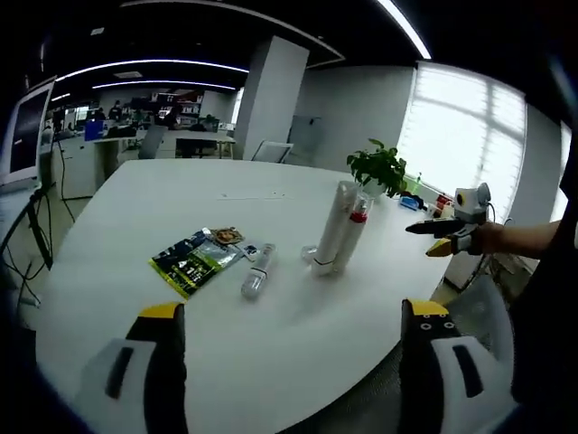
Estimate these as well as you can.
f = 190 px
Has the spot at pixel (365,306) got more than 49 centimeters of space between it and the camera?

No

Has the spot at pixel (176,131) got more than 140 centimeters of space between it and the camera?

Yes

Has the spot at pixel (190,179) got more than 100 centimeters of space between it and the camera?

No

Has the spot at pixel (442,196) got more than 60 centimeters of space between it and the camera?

Yes

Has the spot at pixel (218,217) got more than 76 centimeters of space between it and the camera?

No

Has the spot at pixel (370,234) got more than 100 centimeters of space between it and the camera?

No

